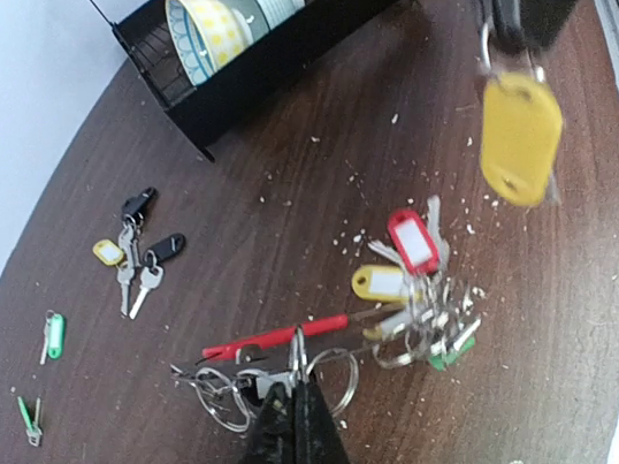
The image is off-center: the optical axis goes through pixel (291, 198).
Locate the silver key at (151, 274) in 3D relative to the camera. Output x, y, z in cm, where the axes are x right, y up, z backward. (-12.5, -6.6, -32.4)
